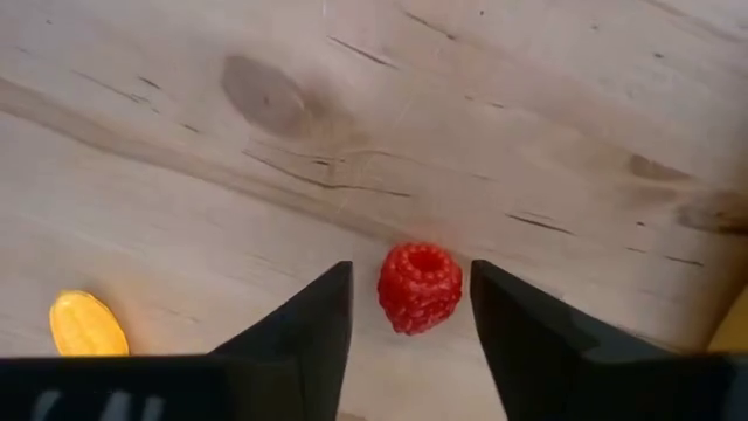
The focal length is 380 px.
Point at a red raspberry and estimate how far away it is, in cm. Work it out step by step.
Pixel: (420, 287)
Opposite edges: (419, 242), (419, 333)
Size in pixels = 333 - 242 = 91 px
Real size ≈ 2.6 cm
Depth = focal length × real size / size in pixels = 380 × 2.6 / 91 = 10.9 cm
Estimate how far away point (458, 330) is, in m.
0.122
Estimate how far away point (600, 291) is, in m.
0.113
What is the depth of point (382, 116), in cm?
10.2
